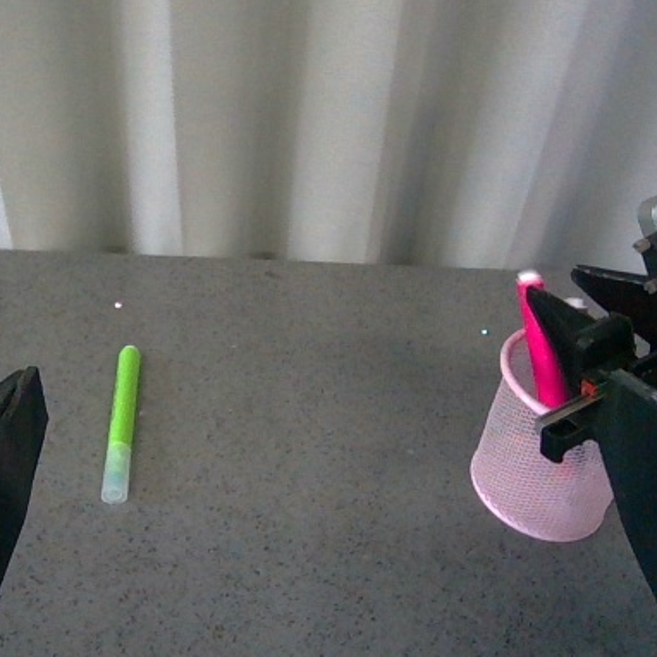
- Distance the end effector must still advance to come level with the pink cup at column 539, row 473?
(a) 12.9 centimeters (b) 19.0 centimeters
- b
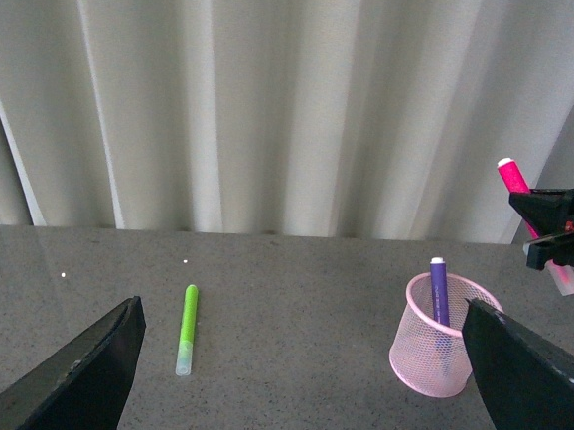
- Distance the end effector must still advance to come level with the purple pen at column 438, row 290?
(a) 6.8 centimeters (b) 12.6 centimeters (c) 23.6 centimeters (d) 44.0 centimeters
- c
